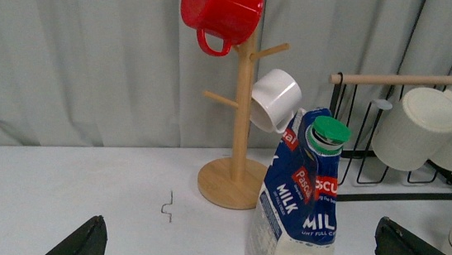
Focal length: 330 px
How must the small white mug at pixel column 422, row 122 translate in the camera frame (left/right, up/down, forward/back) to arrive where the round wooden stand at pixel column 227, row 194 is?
9.5 inches left, 4.0 inches down, 3.5 inches forward.
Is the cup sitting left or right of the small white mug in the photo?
Left.
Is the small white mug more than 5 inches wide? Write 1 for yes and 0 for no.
0
